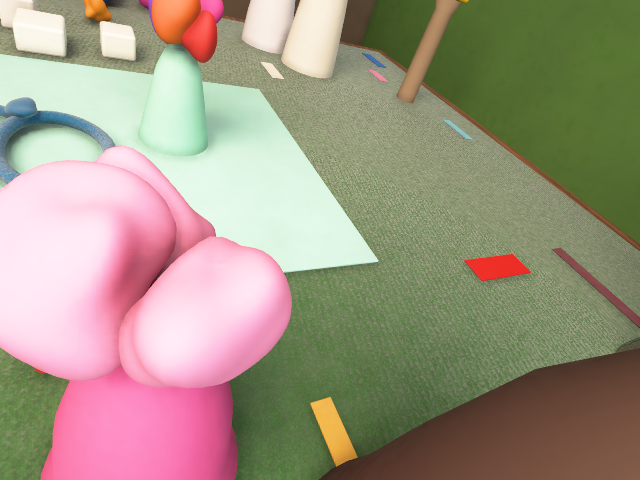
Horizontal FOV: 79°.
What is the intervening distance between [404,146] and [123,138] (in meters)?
1.06

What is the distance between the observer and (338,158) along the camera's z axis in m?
1.37

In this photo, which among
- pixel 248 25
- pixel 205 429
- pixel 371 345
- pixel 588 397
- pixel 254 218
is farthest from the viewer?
pixel 248 25

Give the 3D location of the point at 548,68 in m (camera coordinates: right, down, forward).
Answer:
(1.285, -0.964, 2.201)

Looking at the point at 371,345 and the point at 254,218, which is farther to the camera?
the point at 254,218

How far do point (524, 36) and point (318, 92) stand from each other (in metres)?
1.41

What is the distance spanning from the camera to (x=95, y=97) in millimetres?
1171

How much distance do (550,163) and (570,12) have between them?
0.79m

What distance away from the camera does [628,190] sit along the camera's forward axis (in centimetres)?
190.7

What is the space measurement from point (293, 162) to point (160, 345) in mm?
1084

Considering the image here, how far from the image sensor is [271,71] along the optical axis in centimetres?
181.9

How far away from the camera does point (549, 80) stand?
2.20 meters

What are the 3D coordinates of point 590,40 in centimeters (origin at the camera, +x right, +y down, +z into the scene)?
(138.9, -102.5, 201.0)

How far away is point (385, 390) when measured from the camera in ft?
2.35

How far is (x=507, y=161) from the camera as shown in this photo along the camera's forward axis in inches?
74.07

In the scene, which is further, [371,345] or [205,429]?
[371,345]

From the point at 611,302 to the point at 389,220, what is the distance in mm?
718

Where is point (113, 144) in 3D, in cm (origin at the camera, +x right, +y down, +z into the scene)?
(-51.0, -23.6, 96.6)

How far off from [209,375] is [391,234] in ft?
3.07

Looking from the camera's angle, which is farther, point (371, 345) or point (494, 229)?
point (494, 229)

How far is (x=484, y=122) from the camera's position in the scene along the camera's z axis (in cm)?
257.9

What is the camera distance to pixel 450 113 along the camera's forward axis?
2207 mm

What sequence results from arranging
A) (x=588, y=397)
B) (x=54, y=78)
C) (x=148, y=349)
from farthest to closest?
(x=54, y=78), (x=588, y=397), (x=148, y=349)
